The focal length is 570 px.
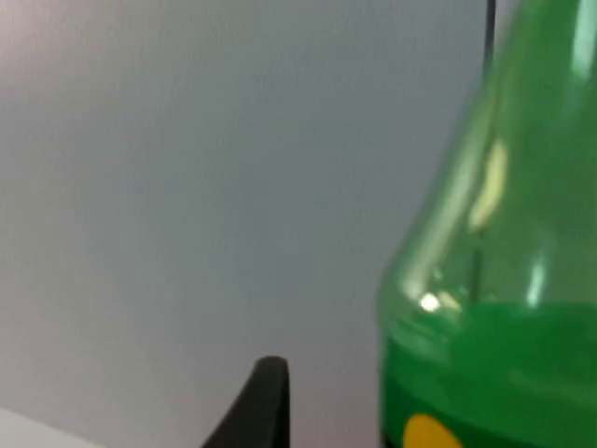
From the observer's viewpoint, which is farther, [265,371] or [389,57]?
[389,57]

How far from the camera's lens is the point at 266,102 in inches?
9.33

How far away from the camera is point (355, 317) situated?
0.799 ft

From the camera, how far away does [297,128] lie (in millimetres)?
233

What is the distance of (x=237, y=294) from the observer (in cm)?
26.8

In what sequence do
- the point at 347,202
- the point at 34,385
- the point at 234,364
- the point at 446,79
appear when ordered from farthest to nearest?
the point at 34,385
the point at 234,364
the point at 347,202
the point at 446,79

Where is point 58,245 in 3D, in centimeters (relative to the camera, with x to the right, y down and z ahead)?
(-13.4, 0.3, 32.0)

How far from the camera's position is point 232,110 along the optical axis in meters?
0.25

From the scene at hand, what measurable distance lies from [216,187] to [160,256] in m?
0.05

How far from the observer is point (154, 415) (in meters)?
0.32

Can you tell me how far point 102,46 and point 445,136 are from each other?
0.557ft

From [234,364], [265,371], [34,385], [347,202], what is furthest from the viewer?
[34,385]

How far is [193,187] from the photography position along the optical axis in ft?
0.87

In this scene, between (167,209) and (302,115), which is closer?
(302,115)

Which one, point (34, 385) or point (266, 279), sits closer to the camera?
point (266, 279)

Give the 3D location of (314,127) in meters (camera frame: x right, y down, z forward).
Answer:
(0.007, -0.046, 0.229)

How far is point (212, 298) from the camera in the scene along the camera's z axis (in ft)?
0.90

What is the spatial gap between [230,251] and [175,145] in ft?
0.18

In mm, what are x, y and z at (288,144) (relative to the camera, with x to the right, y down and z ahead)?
(-4, -40, 237)

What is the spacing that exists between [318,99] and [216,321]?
11.9 cm

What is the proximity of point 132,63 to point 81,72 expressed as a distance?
35 mm

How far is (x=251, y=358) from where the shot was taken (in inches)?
10.76

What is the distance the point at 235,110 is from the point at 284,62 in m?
0.03
